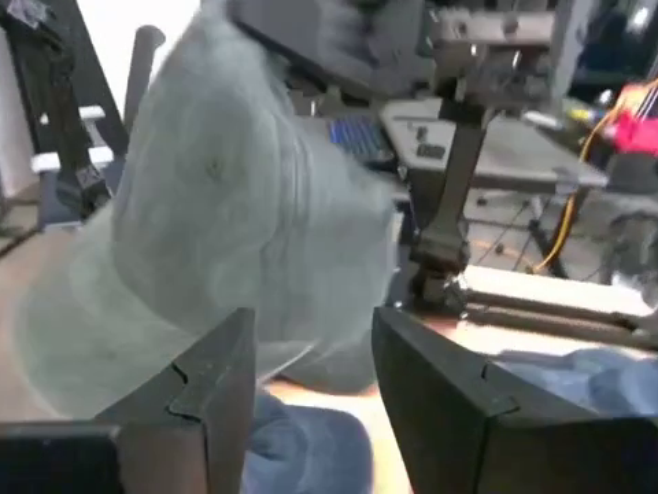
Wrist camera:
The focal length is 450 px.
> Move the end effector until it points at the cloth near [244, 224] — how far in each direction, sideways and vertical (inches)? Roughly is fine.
left: 1, then up: 0
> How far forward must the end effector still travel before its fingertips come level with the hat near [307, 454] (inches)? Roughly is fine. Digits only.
11
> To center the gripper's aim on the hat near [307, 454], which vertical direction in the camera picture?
down
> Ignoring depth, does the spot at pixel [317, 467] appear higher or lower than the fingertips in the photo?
lower
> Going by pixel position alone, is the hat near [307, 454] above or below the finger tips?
below
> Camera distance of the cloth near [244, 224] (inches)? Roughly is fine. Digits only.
7
